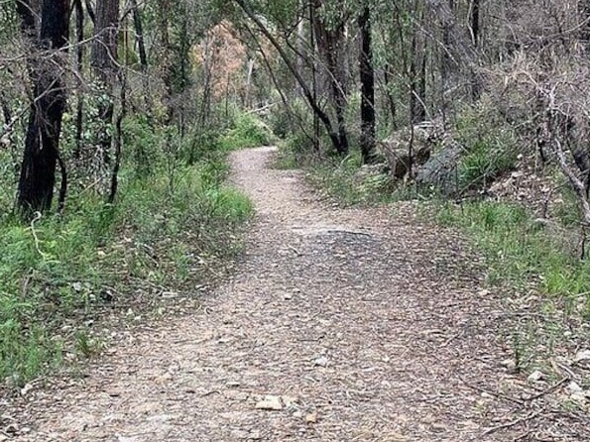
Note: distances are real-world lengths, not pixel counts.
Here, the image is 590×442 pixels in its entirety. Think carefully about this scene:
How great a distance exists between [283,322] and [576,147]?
396cm

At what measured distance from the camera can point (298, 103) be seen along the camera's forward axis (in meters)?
26.4

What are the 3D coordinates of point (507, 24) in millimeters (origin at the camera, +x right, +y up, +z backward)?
(2349, 2184, -7430)

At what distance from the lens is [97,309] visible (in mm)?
5487

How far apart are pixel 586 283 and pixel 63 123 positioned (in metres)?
6.12

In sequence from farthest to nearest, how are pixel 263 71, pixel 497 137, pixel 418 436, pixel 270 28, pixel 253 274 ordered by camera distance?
pixel 263 71 > pixel 270 28 > pixel 497 137 > pixel 253 274 > pixel 418 436

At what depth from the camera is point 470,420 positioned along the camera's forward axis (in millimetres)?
3800

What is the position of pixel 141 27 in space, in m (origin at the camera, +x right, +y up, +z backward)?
(-3.03, 3.82, -12.84)

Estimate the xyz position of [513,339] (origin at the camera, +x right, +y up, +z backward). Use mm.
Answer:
(1626, -885, -5042)

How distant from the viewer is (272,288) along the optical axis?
639cm

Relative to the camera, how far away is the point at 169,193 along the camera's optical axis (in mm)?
9189

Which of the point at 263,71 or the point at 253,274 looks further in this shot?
the point at 263,71

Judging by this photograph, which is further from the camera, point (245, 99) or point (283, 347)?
point (245, 99)

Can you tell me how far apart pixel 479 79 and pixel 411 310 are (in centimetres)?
383

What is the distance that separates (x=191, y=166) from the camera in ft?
50.8

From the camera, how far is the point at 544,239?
7.29 m

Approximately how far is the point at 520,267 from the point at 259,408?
12.5 feet

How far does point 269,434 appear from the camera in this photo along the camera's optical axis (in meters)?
3.57

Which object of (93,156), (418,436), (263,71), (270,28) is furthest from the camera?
(263,71)

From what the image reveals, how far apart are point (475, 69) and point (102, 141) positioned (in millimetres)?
4896

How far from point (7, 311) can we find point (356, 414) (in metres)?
2.70

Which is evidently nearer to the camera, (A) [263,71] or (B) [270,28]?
(B) [270,28]

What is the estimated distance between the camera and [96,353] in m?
4.69
